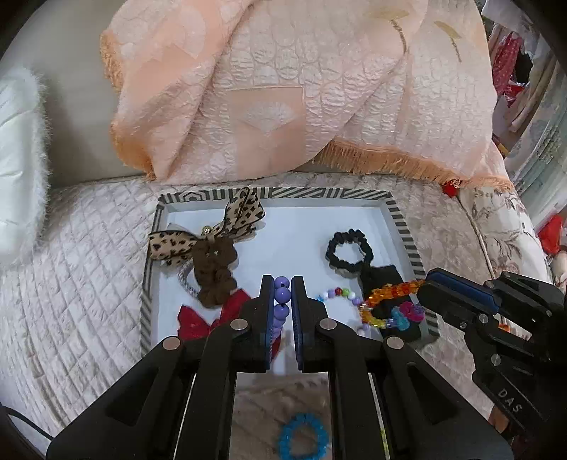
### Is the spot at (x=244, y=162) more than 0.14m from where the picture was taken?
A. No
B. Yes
B. Yes

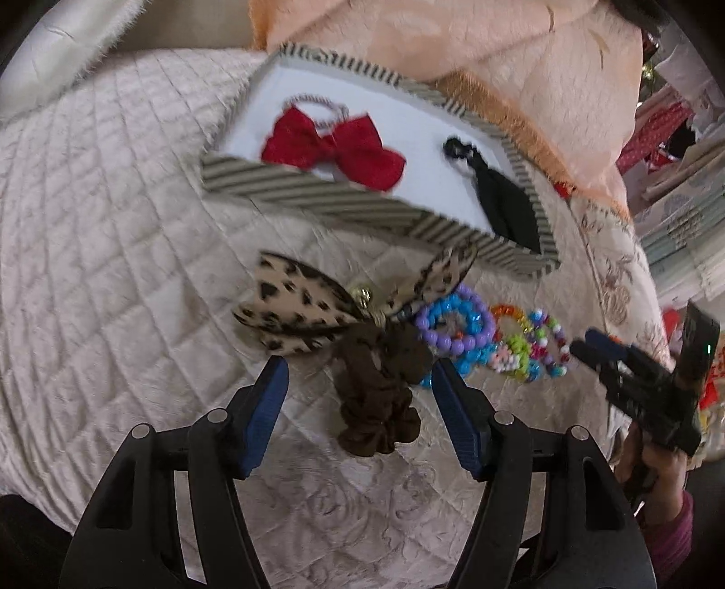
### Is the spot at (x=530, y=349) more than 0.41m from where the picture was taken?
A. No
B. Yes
A. No

